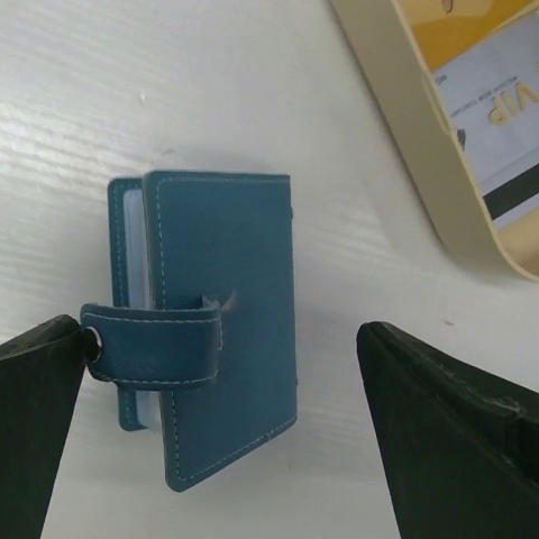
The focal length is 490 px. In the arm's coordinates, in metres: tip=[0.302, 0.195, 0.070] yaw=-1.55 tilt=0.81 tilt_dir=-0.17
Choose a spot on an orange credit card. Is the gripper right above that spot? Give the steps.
Orange credit card: at (451, 23)
Spot straight below the gripper: (220, 326)
Error right in the image ≈ 0.113 m
Error up in the image ≈ 0.123 m
Image right, in the arm's axes = (cos(yaw), sin(yaw)) = (cos(-1.55), sin(-1.55)) = (0.021, -1.000)
Image up, in the arm's axes = (-sin(yaw), cos(yaw)) = (1.000, 0.021)
Move = error right × image right + error up × image up = 0.113 × (0.021, -1.000) + 0.123 × (1.000, 0.021) = (0.125, -0.110) m
Goal = tip + move = (0.302, 0.195) + (0.125, -0.110) = (0.427, 0.085) m
Distance to move = √(0.125² + (-0.110)²) = 0.167 m
Lined up (within 0.02 m)? 0.167 ≥ 0.02, so no
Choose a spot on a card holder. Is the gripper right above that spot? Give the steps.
Card holder: at (194, 330)
Spot straight below the gripper: (220, 326)
Error right in the image ≈ -0.011 m
Error up in the image ≈ 0.003 m
Image right, in the arm's axes = (cos(yaw), sin(yaw)) = (cos(-1.55), sin(-1.55)) = (0.021, -1.000)
Image up, in the arm's axes = (-sin(yaw), cos(yaw)) = (1.000, 0.021)
Move = error right × image right + error up × image up = -0.011 × (0.021, -1.000) + 0.003 × (1.000, 0.021) = (0.003, 0.011) m
Goal = tip + move = (0.302, 0.195) + (0.003, 0.011) = (0.305, 0.206) m
Distance to move = √(0.003² + 0.011²) = 0.011 m
Lined up (within 0.02 m)? 0.011 < 0.02, so yes
